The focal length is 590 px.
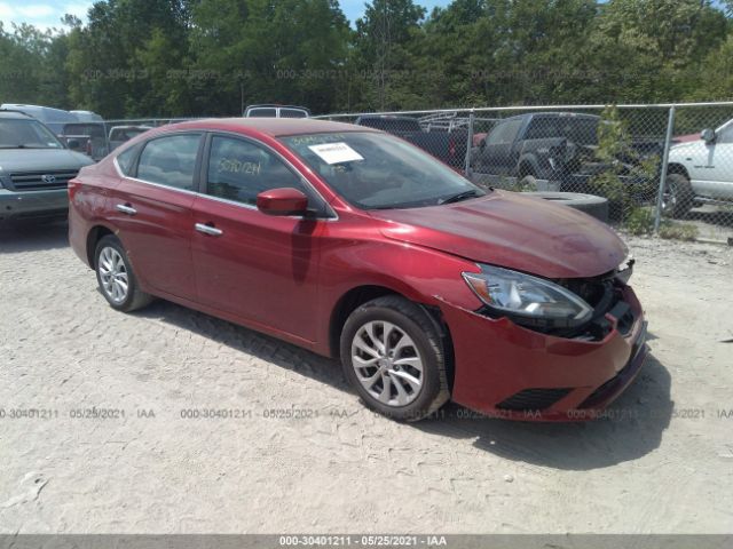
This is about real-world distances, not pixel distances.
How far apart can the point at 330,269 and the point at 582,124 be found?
754 centimetres

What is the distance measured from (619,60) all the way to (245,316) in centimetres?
3148

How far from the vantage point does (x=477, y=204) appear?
387 centimetres

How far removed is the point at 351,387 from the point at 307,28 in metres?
37.6

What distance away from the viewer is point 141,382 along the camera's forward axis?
394 cm

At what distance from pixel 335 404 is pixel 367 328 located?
61 centimetres

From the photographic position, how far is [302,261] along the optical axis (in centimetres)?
362

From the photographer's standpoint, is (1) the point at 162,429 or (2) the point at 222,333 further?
(2) the point at 222,333

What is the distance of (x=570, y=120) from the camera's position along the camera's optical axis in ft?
31.6

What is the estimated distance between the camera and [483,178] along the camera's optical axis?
1034 cm

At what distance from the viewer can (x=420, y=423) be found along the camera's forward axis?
11.2 ft

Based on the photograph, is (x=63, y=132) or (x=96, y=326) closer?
(x=96, y=326)

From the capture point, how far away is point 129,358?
4.32 m

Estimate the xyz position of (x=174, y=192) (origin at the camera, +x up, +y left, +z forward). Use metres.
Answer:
(0.62, 1.44, 4.41)

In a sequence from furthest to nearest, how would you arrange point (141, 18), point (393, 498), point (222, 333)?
point (141, 18) > point (222, 333) > point (393, 498)

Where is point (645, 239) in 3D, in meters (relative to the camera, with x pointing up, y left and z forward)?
(0.48, -3.82, 8.05)

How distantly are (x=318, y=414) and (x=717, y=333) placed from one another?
130 inches

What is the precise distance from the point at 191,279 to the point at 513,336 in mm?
2522

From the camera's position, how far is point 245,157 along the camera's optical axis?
4.06 metres

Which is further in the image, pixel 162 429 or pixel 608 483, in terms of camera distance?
pixel 162 429

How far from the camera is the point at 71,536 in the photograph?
8.34 feet

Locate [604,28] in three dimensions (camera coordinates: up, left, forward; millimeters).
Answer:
(15204, -14639, 36188)

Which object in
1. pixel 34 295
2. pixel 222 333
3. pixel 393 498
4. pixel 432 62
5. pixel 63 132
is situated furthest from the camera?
pixel 432 62
